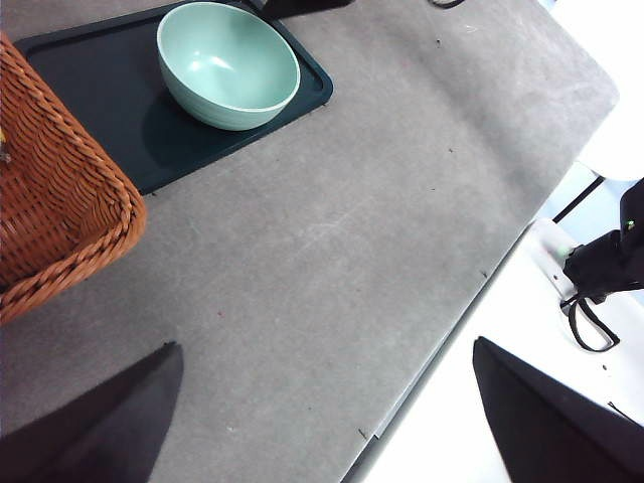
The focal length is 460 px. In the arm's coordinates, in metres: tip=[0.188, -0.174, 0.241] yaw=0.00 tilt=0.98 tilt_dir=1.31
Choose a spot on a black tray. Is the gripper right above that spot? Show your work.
Black tray: pixel (99, 65)
Spot straight below the gripper: (212, 462)
Gap right in the picture ≈ -0.139 m
Gap up in the picture ≈ 0.301 m
Picture right, in the arm's axes = (cos(yaw), sin(yaw)) = (cos(0.00), sin(0.00)) = (1.000, 0.000)
Picture up, in the arm's axes = (-sin(yaw), cos(yaw)) = (0.000, 1.000)
Move = gap right × picture right + gap up × picture up = -0.139 × (1.000, 0.000) + 0.301 × (0.000, 1.000) = (-0.139, 0.301) m
Target = tip + move = (0.188, -0.174) + (-0.139, 0.301) = (0.049, 0.127) m
Distance to move = √((-0.139)² + 0.301²) = 0.332 m
Lined up (within 0.02 m)? 0.332 ≥ 0.02, so no
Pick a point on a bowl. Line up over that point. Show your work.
Bowl: pixel (228, 67)
Spot straight below the gripper: (212, 462)
Gap right in the picture ≈ -0.034 m, ignoring height (the point only appears right of the landing spot because of the viewpoint)
Gap up in the picture ≈ 0.343 m
Picture right, in the arm's axes = (cos(yaw), sin(yaw)) = (cos(0.00), sin(0.00)) = (1.000, 0.000)
Picture up, in the arm's axes = (-sin(yaw), cos(yaw)) = (0.000, 1.000)
Move = gap right × picture right + gap up × picture up = -0.034 × (1.000, 0.000) + 0.343 × (0.000, 1.000) = (-0.034, 0.343) m
Target = tip + move = (0.188, -0.174) + (-0.034, 0.343) = (0.154, 0.169) m
Distance to move = √((-0.034)² + 0.343²) = 0.345 m
Lined up before moving (within 0.02 m)? 0.345 ≥ 0.02, so no
